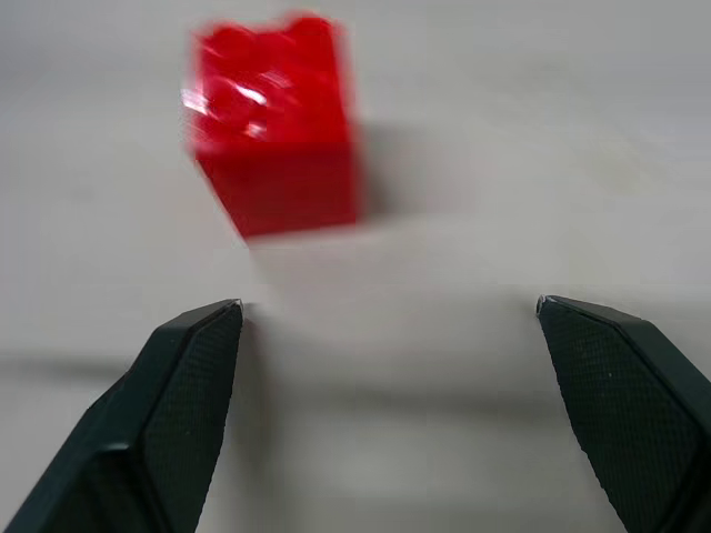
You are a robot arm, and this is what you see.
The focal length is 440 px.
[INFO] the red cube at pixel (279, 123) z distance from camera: 0.083 metres.
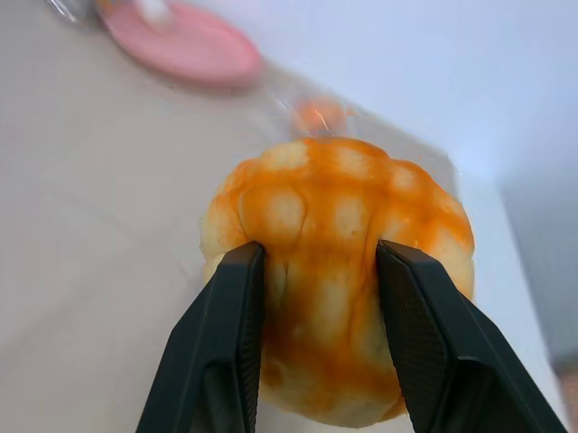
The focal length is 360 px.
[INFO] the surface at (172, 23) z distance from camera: 0.490 metres.
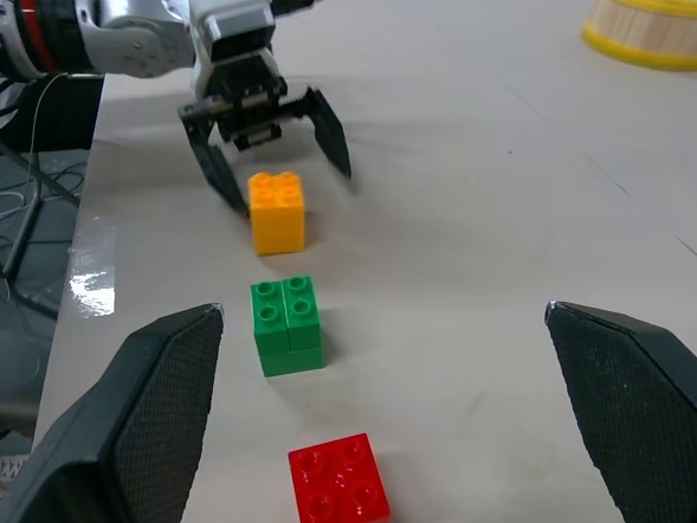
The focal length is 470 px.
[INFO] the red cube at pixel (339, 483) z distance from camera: 0.164 metres.
